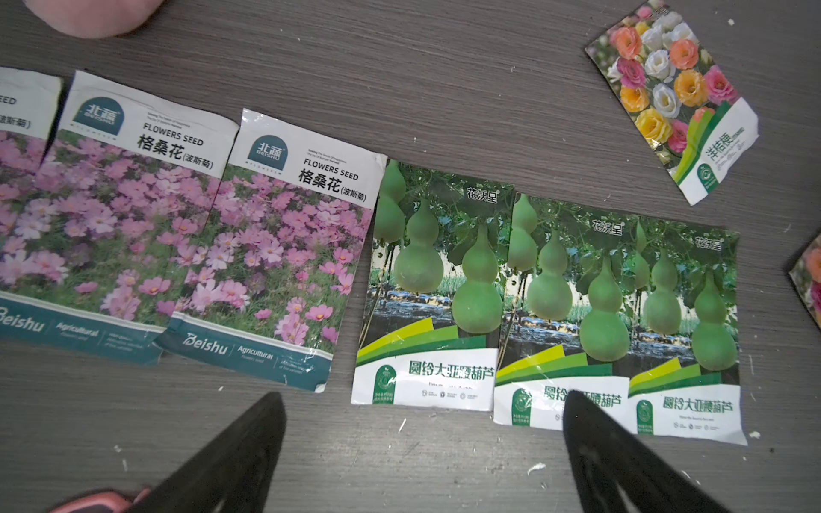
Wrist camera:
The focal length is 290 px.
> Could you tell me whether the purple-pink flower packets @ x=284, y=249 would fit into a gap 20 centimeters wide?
yes
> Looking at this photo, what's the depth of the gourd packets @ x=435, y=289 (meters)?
It's about 0.223 meters away.
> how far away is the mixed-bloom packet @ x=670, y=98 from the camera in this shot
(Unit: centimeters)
Approximately 27.5 centimeters.
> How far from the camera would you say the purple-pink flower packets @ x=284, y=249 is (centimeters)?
About 21.0 centimeters from the camera.
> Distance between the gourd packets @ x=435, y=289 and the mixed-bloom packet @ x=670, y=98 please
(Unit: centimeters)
approx 28.7 centimeters
